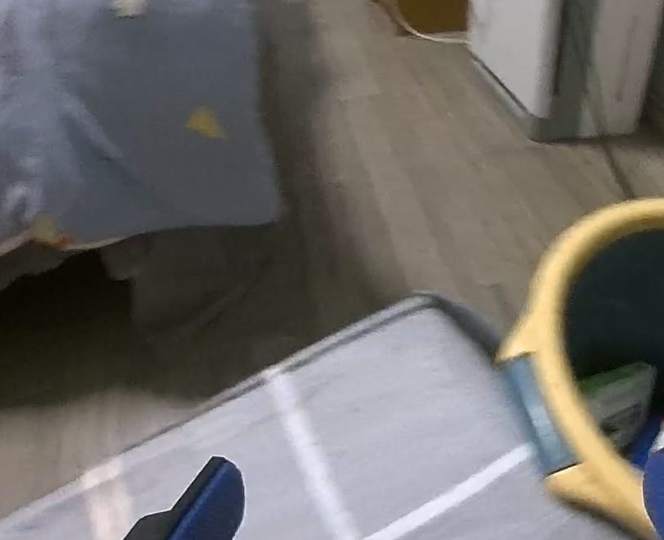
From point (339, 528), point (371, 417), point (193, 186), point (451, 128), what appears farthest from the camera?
point (451, 128)

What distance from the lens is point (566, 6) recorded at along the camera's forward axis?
66.0cm

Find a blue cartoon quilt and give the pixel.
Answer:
(19,80)

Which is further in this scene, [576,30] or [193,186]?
[576,30]

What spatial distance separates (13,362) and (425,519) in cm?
71.1

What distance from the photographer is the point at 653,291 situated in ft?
1.089

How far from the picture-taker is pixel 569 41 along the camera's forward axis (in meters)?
0.703

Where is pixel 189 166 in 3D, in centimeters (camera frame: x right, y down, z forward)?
(-14.0, -10.0, 47.2)

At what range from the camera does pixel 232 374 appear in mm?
590

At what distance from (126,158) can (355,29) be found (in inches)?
46.26

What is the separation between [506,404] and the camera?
0.811ft

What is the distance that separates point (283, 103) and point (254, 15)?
0.673m

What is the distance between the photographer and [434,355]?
0.280 m

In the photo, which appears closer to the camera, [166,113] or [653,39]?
[166,113]

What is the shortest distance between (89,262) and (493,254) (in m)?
0.647

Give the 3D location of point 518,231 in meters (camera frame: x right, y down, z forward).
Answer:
(0.263, -0.058, 0.683)

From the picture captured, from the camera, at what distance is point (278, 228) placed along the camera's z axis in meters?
0.766

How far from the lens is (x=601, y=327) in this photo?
0.348 metres
